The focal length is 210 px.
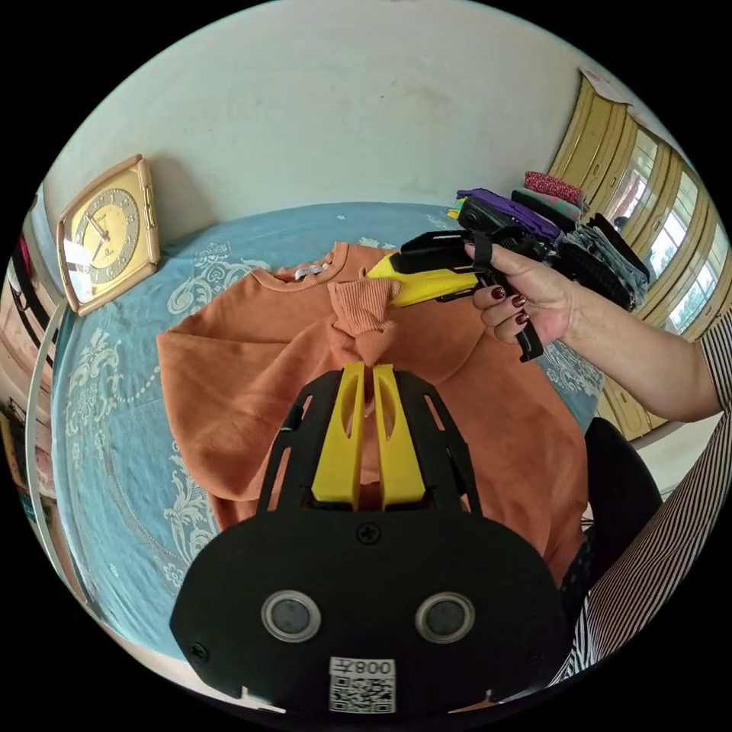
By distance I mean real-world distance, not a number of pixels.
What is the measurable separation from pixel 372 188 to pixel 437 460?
0.877m

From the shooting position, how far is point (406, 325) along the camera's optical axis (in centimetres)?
34.0

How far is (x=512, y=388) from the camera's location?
12.62 inches

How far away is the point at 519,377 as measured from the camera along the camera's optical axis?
33.1 cm

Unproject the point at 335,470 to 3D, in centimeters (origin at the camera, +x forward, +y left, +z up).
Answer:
(6.8, 1.1, -3.4)

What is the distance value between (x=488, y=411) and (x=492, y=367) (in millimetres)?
84

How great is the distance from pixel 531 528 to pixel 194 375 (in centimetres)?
51.8

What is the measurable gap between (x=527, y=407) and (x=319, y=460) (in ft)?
1.241

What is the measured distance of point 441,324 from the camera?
35.3cm

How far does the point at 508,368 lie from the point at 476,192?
746 millimetres

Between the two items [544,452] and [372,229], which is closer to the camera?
[544,452]

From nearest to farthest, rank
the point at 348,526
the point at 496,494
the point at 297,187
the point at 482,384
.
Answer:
the point at 348,526 < the point at 496,494 < the point at 482,384 < the point at 297,187

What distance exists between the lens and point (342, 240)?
1.533ft

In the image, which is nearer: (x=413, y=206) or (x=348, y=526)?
(x=348, y=526)

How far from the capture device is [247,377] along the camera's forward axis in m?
0.261

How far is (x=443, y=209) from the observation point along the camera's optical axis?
751 mm

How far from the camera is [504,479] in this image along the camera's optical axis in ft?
0.795

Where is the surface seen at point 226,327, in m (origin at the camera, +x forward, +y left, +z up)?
(0.301, 0.232, 0.073)

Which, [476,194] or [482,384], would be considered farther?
[476,194]

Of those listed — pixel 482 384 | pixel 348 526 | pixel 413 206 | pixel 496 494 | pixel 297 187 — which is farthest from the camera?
pixel 413 206

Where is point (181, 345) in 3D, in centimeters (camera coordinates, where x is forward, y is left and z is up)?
(24.1, 27.4, 3.9)

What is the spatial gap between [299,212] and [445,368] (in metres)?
0.616

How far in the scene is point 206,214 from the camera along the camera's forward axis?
1.370 ft
